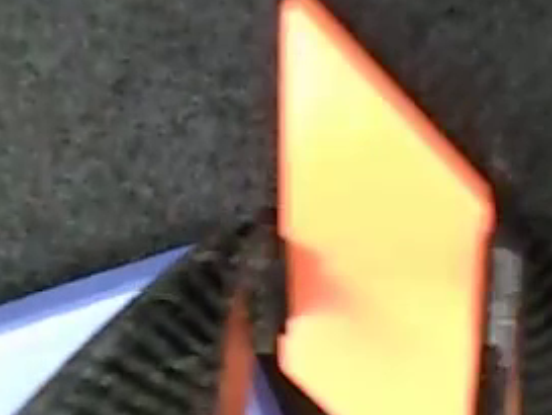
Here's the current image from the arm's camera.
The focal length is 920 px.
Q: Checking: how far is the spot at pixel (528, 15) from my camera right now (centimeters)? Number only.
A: 10.6
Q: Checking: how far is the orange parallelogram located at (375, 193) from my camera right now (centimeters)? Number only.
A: 11.7
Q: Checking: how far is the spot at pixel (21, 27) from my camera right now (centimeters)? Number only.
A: 11.8
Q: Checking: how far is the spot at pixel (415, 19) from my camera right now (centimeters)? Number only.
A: 10.9
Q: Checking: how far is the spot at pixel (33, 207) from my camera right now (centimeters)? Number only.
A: 12.9
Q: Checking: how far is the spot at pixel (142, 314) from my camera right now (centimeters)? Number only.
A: 10.8
